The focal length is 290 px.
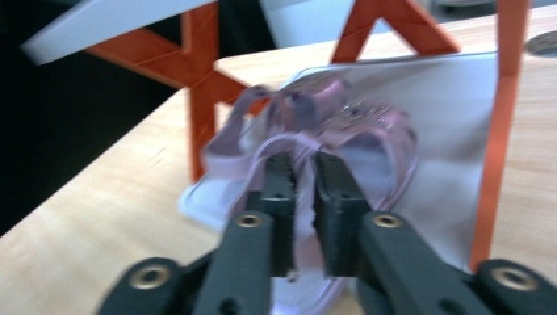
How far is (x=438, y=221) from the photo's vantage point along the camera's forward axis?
0.540 ft

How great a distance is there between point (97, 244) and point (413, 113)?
330 mm

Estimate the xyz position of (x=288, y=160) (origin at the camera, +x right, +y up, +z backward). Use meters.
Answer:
(0.004, -0.001, -0.105)

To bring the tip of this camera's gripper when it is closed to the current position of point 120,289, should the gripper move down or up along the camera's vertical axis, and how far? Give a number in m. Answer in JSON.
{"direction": "down", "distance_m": 0.017}

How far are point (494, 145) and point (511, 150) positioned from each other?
0.300ft

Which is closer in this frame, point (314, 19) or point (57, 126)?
point (57, 126)

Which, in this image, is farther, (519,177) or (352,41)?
(352,41)

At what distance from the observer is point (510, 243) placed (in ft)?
0.493

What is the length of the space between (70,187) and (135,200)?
0.593 ft

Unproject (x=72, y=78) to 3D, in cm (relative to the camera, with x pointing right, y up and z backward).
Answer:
(-54.8, 21.2, -75.6)

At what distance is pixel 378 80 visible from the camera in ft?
0.978

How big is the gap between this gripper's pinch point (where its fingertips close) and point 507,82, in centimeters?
9.6

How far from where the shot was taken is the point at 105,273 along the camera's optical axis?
0.255 meters

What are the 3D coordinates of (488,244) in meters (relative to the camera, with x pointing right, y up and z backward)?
(0.097, -0.041, -0.131)

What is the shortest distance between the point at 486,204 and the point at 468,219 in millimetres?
34

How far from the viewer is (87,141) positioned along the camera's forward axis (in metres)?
0.794

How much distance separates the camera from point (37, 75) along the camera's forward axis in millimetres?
705

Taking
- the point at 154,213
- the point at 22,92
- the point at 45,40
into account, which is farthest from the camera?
the point at 22,92

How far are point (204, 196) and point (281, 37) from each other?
1304 mm

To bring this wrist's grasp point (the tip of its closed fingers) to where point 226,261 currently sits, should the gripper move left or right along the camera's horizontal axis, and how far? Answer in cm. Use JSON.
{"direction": "left", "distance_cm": 1.9}

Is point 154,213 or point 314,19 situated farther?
point 314,19

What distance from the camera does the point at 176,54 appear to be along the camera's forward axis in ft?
0.826

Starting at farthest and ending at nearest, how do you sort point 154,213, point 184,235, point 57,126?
point 57,126 > point 154,213 > point 184,235

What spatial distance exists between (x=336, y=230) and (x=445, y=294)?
3.1 cm

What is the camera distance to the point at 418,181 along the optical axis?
0.190 metres

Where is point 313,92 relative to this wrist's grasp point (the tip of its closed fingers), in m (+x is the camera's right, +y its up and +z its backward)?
(0.021, 0.061, -0.128)

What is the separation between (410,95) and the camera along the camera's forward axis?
261mm
